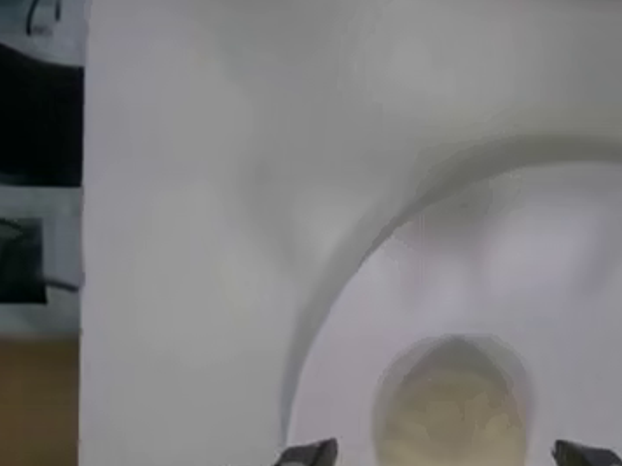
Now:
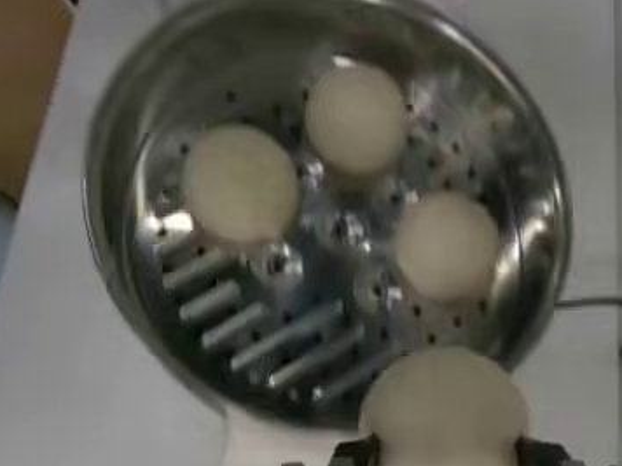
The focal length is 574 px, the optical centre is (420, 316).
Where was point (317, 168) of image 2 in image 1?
out of view
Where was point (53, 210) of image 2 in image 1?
out of view
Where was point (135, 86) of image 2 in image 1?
out of view
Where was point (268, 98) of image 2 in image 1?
out of view
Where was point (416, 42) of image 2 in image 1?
out of view
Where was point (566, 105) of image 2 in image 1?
out of view
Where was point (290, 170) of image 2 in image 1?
out of view
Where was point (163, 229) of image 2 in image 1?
out of view
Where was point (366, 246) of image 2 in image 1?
out of view
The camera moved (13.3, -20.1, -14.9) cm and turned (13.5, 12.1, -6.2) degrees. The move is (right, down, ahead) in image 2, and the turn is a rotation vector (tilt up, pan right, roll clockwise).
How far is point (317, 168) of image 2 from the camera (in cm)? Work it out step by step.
Match in image 1: out of view, so can't triangulate
Estimated depth ≈ 42.1 cm
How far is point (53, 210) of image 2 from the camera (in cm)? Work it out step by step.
Match in image 1: out of view, so can't triangulate
Estimated depth ≈ 50.2 cm
